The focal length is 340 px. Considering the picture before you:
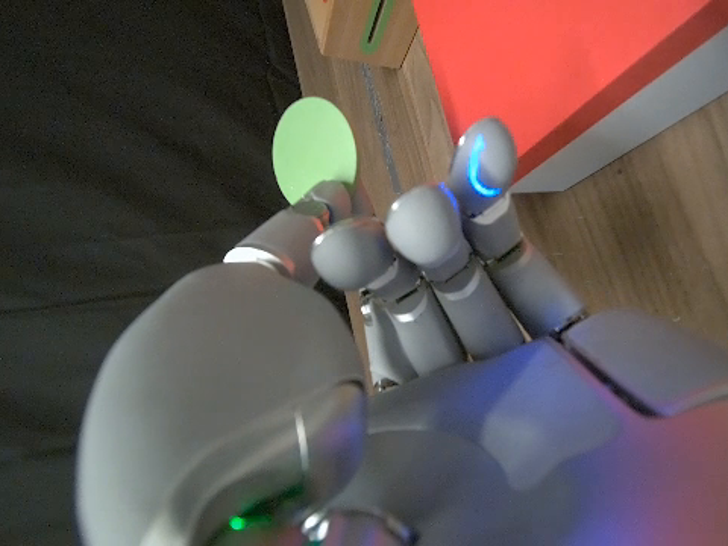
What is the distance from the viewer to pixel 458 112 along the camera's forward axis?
0.597ft

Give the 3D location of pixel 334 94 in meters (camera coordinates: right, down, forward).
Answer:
(-0.045, -0.266, 0.566)

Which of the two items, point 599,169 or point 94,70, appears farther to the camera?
point 94,70

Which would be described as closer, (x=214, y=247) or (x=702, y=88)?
(x=702, y=88)

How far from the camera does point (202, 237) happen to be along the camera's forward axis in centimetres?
61.1

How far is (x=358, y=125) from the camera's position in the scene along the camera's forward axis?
493 millimetres

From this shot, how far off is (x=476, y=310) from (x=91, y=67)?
0.786 m

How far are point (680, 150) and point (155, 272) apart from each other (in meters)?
0.648

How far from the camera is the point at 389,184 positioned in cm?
43.1

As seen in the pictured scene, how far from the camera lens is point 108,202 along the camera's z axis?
584 mm

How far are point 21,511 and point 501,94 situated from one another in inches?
27.41

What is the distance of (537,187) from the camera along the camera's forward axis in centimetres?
19.2

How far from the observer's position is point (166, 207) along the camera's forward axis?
60.5 centimetres

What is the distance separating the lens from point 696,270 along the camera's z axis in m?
0.150

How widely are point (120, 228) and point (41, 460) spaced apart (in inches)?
12.13

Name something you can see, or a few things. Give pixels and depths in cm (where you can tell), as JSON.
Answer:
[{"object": "round green coin", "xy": [314, 144]}, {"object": "small wooden box", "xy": [366, 28], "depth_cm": 33.2}, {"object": "red box", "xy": [592, 69], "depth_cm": 11.7}]

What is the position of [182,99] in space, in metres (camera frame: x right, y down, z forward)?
(-0.319, -0.285, 0.656)

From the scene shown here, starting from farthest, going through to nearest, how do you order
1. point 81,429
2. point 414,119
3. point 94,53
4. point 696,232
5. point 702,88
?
point 94,53 → point 81,429 → point 414,119 → point 696,232 → point 702,88
